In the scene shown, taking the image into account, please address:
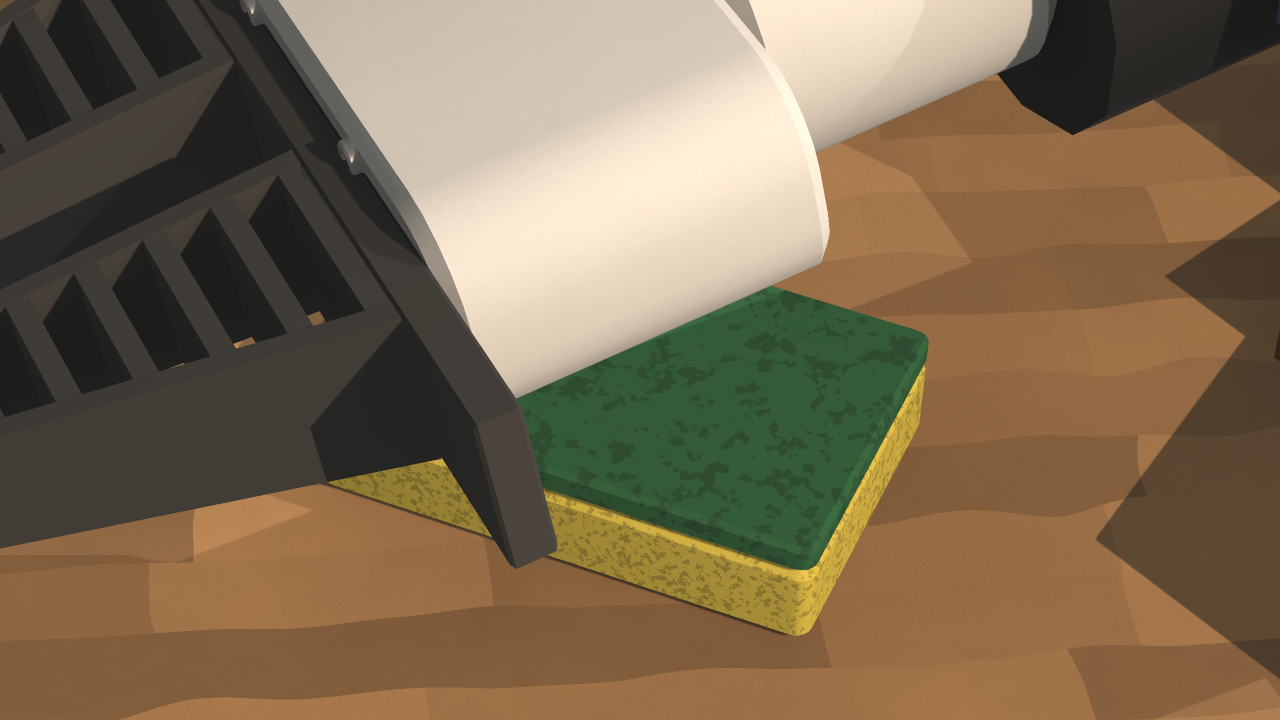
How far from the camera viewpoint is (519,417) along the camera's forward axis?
0.45 meters

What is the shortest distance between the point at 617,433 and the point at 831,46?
0.27 m

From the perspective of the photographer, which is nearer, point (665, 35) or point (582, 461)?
point (665, 35)

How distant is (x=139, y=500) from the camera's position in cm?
47.9

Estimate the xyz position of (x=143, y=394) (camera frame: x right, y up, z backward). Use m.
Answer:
(-0.056, -0.004, -0.468)

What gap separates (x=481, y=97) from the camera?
48.6 centimetres

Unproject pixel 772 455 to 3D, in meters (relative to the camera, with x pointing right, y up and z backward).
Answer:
(0.024, -0.018, -0.757)

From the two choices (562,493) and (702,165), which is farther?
(562,493)

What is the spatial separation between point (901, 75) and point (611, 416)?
26.1cm

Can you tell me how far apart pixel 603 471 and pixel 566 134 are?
278 millimetres

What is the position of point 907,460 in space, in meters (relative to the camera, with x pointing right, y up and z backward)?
(0.051, -0.019, -0.792)

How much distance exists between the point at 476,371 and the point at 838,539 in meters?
0.30

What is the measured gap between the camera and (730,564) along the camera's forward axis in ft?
2.46

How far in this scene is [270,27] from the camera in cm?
50.9

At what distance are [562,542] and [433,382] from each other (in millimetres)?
300

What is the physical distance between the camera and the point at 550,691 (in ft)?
2.45

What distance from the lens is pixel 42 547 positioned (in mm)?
767

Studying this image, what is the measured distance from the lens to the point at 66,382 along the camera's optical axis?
473 mm

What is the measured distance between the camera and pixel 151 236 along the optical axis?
1.598 ft

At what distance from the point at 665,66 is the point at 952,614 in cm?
29.6
